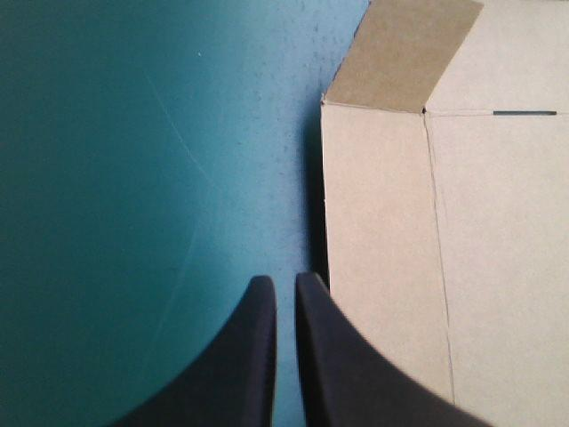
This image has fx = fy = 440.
sideways and up-down fingertip shift to the box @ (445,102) - right: 13.5 cm, up: 1.2 cm
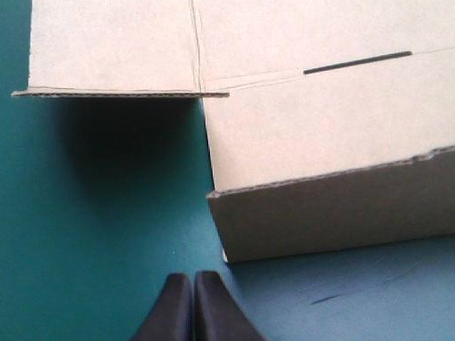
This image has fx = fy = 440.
sideways and up-down fingertip shift to the box @ (344,126) - right: 8.3 cm, up: 1.9 cm
